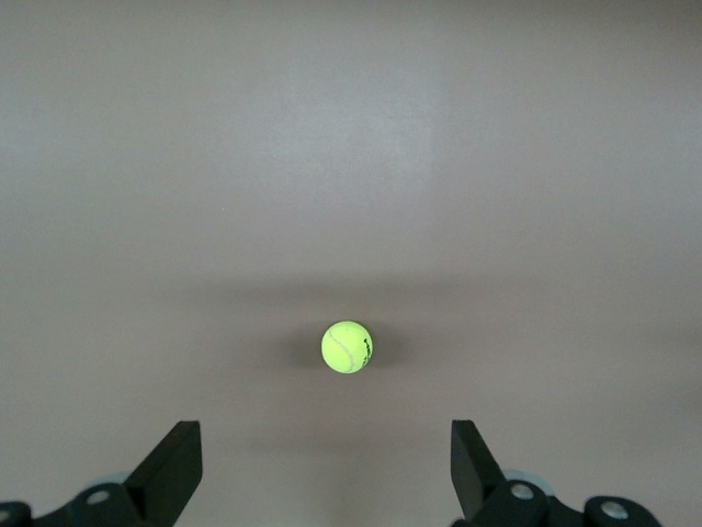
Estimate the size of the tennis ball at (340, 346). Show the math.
Real size ≈ 6.3 cm
Edges: (321, 346), (372, 346)
Size in pixels = 372 - 321 = 51 px
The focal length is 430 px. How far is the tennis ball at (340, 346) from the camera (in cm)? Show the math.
Depth = focal length × real size / size in pixels = 430 × 6.3 / 51 = 53.1 cm
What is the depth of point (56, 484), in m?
0.612
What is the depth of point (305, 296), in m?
0.565
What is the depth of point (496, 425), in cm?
59.8
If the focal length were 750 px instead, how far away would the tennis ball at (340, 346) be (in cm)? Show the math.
Depth = focal length × real size / size in pixels = 750 × 6.3 / 51 = 92.6 cm
